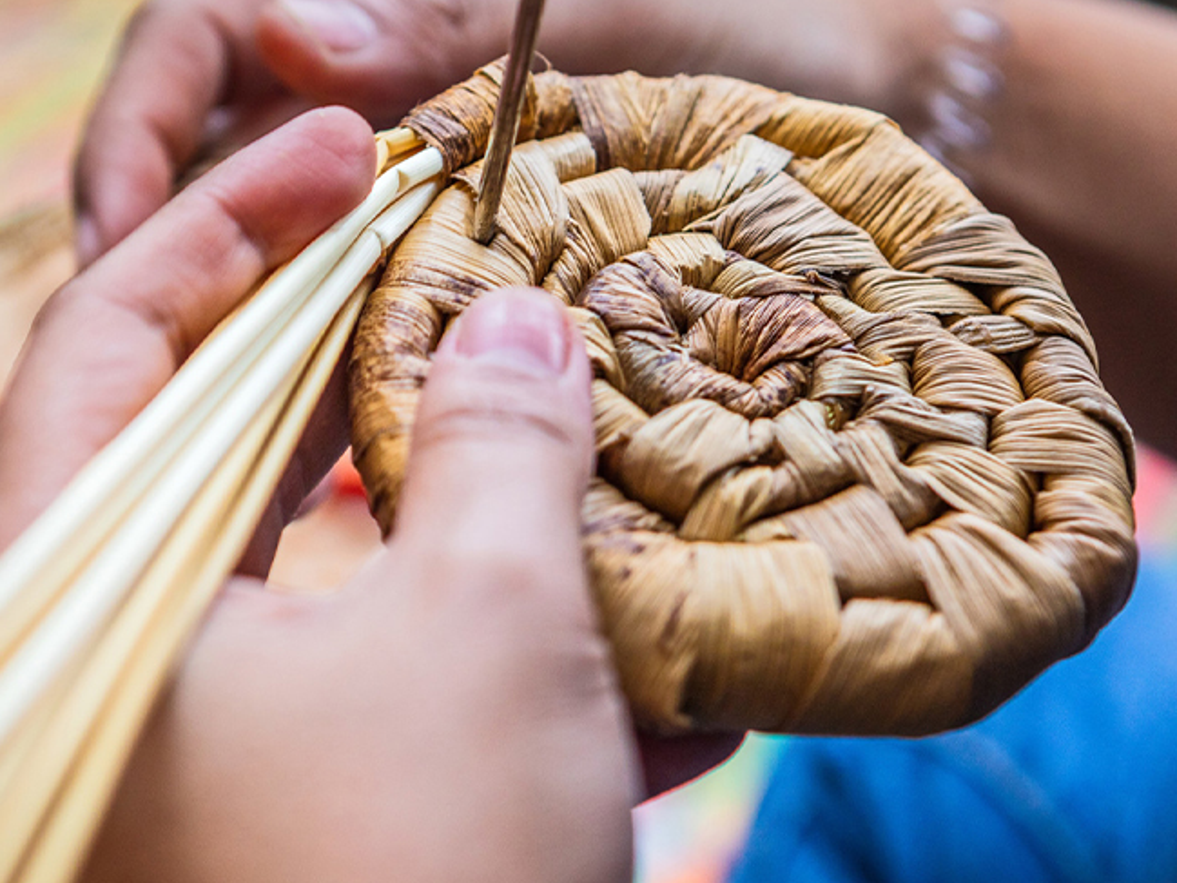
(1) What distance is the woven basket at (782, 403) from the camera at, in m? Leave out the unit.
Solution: 0.140
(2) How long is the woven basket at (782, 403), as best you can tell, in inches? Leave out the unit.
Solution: 4.1
